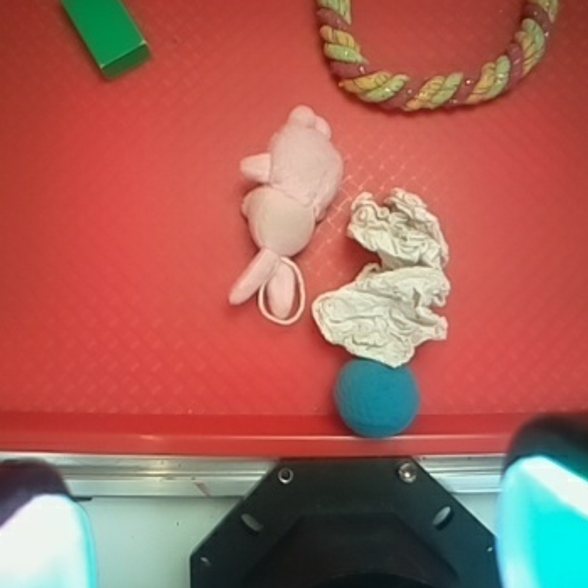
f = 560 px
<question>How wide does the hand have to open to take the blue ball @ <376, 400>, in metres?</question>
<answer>Around 0.040 m, I'd say.</answer>
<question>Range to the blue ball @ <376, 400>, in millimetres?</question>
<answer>I'd say 255 mm.</answer>
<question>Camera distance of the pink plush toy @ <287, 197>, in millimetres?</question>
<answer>Its depth is about 267 mm.</answer>
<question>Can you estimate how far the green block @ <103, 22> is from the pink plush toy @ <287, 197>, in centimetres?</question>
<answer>Somewhere around 14.6 cm.</answer>
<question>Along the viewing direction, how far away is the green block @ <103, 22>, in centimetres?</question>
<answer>Around 29.7 cm.</answer>
